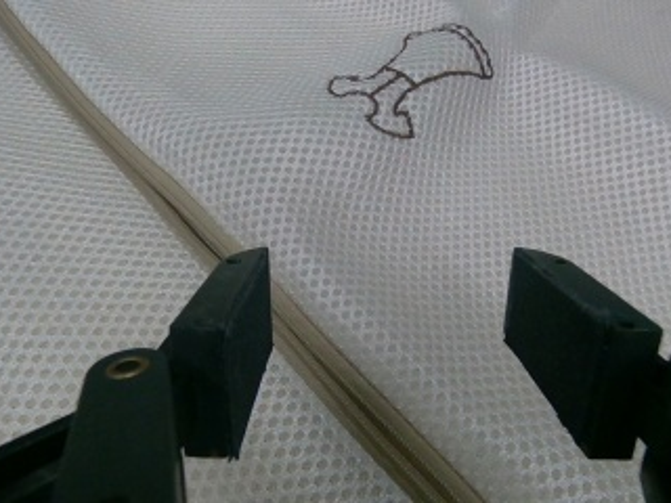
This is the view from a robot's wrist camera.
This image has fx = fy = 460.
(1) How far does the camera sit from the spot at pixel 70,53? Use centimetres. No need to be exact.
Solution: 20 cm
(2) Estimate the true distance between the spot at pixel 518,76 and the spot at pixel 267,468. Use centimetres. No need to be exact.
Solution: 19 cm
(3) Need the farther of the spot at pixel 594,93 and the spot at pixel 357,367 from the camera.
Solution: the spot at pixel 594,93
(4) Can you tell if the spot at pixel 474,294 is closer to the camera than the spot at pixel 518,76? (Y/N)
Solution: Y
